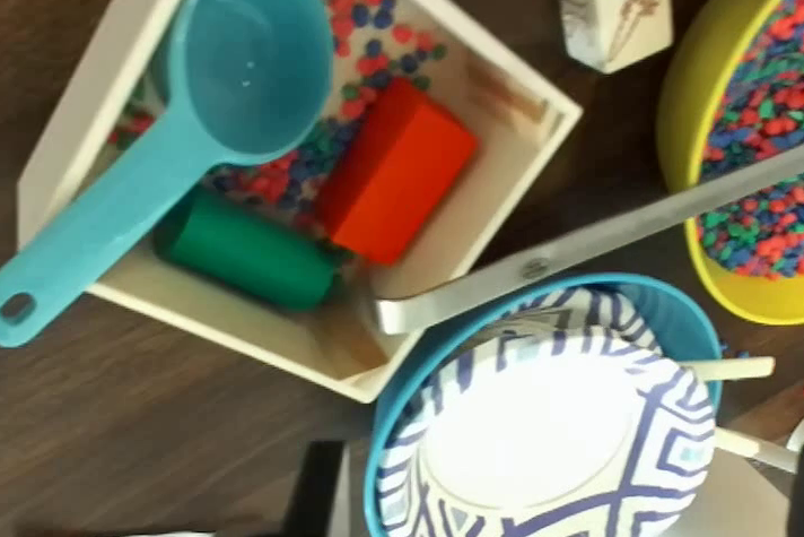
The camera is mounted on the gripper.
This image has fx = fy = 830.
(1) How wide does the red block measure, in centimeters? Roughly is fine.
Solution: Looks like 4 centimeters.
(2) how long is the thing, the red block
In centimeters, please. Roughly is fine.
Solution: That's around 6 centimeters.
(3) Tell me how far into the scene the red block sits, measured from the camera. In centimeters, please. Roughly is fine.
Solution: About 30 centimeters.
